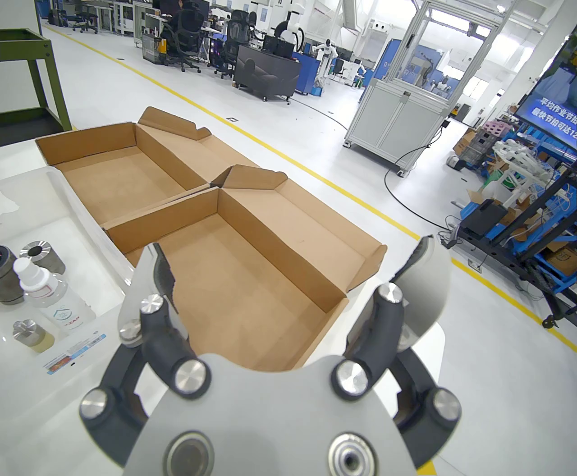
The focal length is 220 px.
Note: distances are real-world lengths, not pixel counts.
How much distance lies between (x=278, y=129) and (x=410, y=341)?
2.949 m

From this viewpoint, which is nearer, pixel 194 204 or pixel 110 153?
pixel 194 204

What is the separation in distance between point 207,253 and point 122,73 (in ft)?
12.063

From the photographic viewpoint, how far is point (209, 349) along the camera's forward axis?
0.984 feet

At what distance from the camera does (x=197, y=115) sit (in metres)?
2.347

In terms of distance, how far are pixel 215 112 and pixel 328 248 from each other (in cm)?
266.7

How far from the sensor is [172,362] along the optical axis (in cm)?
6.6

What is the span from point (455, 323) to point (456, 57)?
347.7 centimetres

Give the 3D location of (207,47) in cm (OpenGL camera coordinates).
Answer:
(-138.1, 334.3, -382.5)

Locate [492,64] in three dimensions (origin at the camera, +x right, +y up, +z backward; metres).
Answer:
(4.660, 3.620, -4.204)

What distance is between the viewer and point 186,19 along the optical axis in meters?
3.101

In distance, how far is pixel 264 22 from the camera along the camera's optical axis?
322.2cm

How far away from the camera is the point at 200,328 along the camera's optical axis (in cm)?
31.7

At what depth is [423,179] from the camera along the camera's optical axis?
2811 millimetres

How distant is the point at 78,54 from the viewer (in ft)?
9.508

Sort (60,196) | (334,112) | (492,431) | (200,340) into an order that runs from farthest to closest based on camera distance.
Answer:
(334,112)
(492,431)
(60,196)
(200,340)

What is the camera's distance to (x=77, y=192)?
1.402ft

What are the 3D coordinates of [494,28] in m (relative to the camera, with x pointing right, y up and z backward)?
(2.054, 1.922, -1.752)

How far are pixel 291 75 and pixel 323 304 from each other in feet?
13.864

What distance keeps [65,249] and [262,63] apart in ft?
12.497

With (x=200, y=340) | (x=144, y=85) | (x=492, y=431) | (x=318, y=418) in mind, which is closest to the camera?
(x=318, y=418)

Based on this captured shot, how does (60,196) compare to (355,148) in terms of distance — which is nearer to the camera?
(60,196)

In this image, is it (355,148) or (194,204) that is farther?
(355,148)
